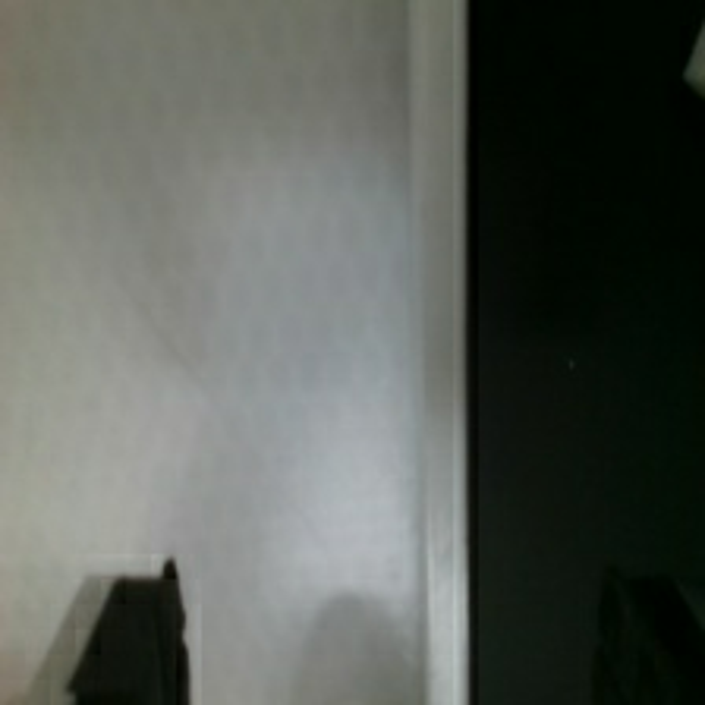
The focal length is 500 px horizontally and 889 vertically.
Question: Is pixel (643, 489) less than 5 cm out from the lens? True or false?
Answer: false

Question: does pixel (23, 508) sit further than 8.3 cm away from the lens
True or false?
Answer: true

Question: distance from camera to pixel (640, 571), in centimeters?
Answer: ~12.1 cm

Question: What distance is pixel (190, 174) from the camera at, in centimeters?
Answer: ~10.5 cm

